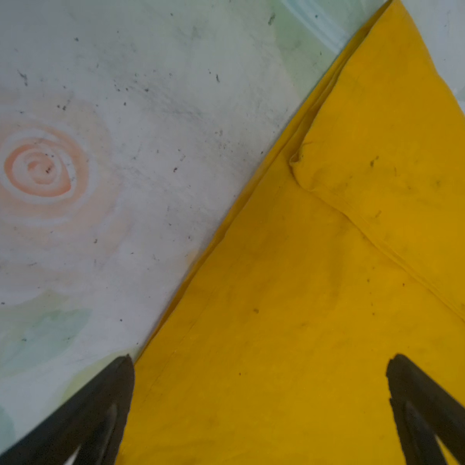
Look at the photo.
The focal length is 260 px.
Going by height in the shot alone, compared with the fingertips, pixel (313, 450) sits lower.
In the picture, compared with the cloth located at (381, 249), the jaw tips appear lower.
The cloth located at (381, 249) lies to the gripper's right.
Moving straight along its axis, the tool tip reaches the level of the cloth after 3.9 in.
